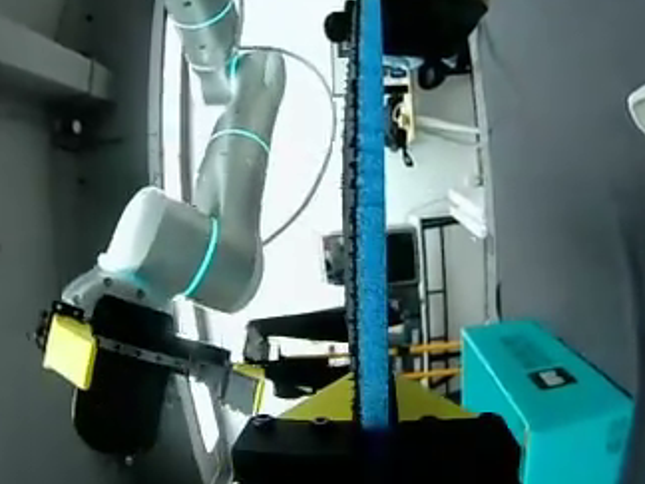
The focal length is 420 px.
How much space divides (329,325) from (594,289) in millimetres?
2048

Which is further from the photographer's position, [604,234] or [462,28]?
[462,28]

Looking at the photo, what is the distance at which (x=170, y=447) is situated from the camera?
3.32 meters

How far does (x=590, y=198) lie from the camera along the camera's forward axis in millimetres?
471

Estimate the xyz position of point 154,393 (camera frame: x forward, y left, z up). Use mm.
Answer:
(259, 117, -103)

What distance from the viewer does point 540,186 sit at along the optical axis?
2.088 feet

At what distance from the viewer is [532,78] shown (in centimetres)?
61.0

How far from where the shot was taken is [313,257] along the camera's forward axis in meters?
3.34

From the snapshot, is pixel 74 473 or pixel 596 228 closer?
pixel 596 228

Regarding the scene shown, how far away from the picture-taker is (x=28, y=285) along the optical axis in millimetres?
2407

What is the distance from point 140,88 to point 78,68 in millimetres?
602

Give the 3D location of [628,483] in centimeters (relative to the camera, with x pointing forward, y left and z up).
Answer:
(35.0, -35.8, -30.8)

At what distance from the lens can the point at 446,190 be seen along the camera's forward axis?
318.9 cm

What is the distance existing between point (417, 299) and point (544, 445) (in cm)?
248.4

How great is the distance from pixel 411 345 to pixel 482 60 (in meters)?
1.99

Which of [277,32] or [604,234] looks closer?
[604,234]

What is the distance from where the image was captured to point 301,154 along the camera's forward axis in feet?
10.70
